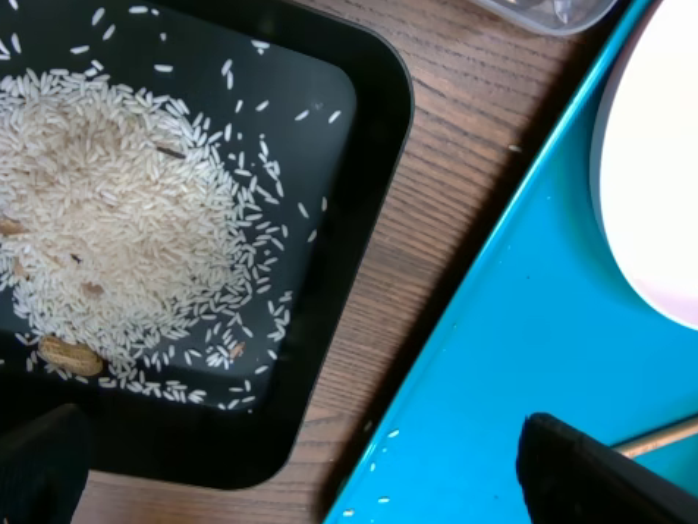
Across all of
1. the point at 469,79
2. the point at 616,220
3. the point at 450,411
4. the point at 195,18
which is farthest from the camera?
the point at 450,411

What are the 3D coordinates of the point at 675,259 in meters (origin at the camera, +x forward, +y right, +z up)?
(0.236, 0.152, 0.001)

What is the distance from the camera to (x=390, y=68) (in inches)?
6.10

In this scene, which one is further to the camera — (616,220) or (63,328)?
(616,220)

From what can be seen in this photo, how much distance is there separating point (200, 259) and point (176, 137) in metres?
0.050

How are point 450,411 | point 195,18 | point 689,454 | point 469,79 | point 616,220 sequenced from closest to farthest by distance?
point 195,18
point 469,79
point 616,220
point 450,411
point 689,454

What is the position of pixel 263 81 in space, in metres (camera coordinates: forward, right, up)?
(0.178, -0.033, 0.068)

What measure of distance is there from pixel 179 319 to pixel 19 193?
80 millimetres

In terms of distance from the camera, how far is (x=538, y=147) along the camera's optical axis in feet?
0.692

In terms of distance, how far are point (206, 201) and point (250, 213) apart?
0.060 ft

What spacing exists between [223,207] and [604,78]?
0.524ft

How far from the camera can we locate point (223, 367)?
0.718 ft

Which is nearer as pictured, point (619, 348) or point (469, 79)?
point (469, 79)

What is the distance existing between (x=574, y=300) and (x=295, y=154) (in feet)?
0.499

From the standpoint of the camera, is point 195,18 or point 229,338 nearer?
point 195,18

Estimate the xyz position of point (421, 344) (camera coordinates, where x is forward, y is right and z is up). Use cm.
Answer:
(23.7, 3.5, -4.0)

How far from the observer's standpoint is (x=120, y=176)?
17.3cm

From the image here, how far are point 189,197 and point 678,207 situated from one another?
0.215 m

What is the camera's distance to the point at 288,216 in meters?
0.198

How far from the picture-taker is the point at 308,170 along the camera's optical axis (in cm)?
19.3

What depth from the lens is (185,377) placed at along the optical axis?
21.7 centimetres

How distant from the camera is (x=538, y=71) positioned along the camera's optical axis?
19.9 centimetres

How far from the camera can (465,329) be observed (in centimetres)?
23.5
